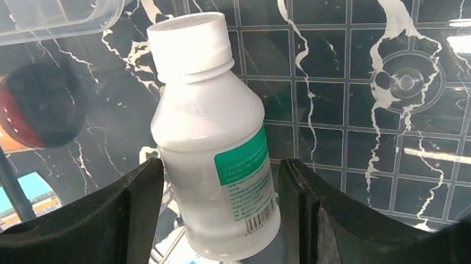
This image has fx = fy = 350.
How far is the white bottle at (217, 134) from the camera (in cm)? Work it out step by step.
True size ≈ 4.2 cm
Opposite edges: (161, 154), (262, 119)
Size in pixels = √((262 - 161)² + (154 - 119)²) = 107 px
Distance from the camera = focal length · true size / size in pixels = 350 · 4.2 / 107 = 13.7 cm
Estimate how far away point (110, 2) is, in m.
0.164
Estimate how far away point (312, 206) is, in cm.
9.2
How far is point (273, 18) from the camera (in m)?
0.140
